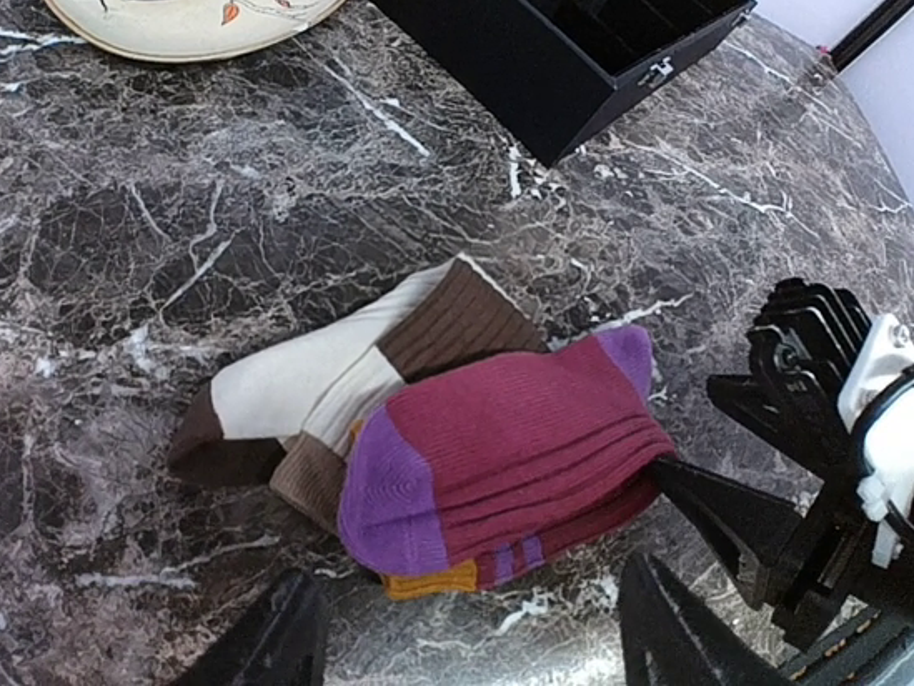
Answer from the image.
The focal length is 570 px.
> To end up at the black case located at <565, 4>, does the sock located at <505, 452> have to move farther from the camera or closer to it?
farther
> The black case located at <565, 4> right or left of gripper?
right
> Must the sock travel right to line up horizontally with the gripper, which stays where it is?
nope
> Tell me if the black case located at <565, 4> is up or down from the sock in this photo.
up
